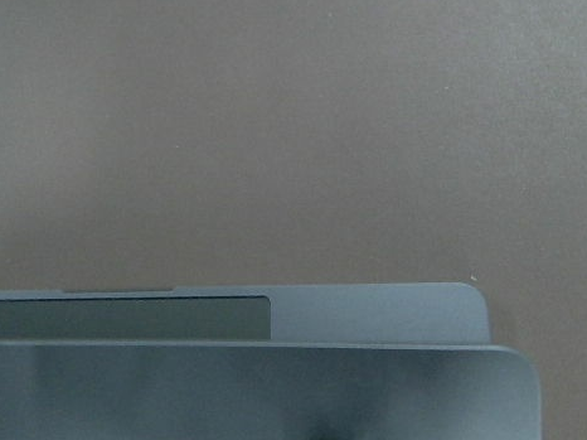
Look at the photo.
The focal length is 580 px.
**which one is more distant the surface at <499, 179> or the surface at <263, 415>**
The surface at <499, 179>.

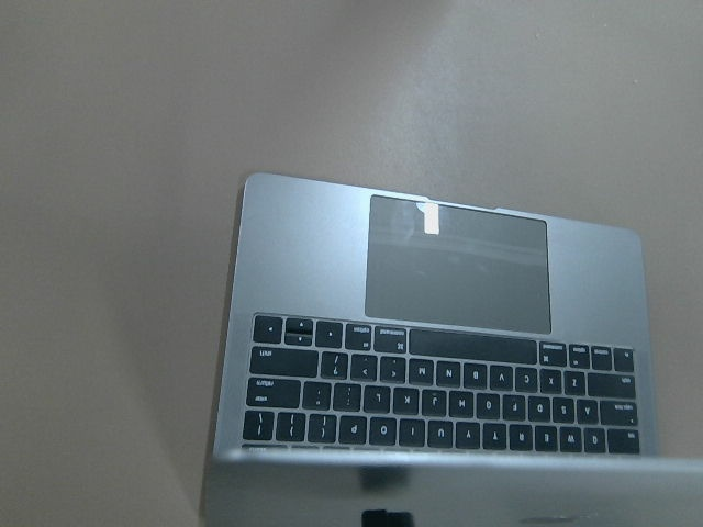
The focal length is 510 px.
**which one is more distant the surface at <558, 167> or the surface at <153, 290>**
The surface at <558, 167>.

